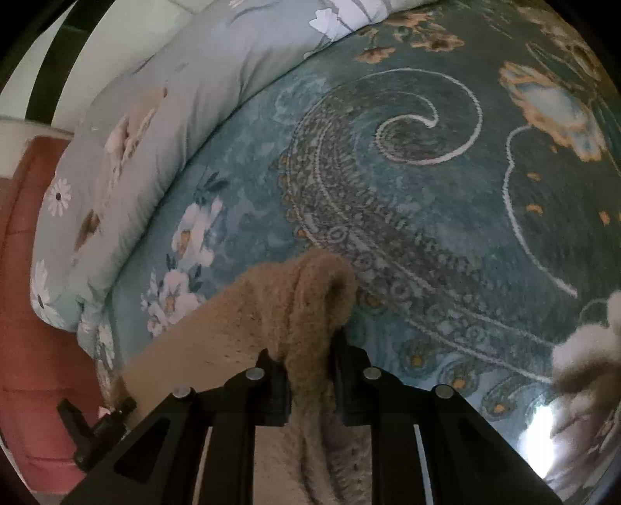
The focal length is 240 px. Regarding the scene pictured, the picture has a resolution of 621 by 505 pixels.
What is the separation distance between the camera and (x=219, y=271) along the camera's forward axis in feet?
0.61

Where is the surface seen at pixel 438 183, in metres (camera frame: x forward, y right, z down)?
(0.104, 0.066, -0.043)

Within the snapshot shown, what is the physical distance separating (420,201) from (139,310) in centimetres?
38.0

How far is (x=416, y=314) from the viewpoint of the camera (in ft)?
0.35

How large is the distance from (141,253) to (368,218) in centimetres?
33.8

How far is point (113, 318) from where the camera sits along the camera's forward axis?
390mm

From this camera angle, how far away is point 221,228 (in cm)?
18.8

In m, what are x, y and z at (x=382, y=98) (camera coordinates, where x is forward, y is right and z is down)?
(0.120, 0.047, -0.109)

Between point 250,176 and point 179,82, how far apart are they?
21.6cm

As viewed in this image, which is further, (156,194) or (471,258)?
(156,194)

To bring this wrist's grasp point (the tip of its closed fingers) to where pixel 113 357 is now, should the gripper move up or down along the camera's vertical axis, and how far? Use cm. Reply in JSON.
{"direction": "down", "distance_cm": 18.6}

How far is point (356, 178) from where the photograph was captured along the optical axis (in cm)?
12.8

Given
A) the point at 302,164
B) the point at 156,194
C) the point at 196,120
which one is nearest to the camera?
the point at 302,164

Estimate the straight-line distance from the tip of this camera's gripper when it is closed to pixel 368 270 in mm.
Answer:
46

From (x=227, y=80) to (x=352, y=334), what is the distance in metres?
0.24

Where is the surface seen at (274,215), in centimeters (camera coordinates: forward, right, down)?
(15.8, -2.4, -3.5)

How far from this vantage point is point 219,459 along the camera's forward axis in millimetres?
42

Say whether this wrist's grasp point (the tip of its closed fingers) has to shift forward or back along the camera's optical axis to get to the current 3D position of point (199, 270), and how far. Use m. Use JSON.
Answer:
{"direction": "forward", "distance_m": 0.073}

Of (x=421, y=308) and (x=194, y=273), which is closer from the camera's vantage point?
(x=421, y=308)

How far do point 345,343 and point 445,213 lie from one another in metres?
0.08

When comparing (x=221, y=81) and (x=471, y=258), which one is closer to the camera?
(x=471, y=258)

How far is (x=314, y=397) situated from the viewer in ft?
0.30

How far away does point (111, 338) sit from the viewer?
1.345 ft

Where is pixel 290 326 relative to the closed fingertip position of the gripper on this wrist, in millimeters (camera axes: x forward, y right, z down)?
(-34, -9, -13)

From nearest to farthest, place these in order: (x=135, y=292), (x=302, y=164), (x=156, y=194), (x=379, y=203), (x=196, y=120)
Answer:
1. (x=379, y=203)
2. (x=302, y=164)
3. (x=196, y=120)
4. (x=156, y=194)
5. (x=135, y=292)

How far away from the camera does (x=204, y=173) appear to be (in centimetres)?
21.3

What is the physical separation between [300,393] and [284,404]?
1.8 cm
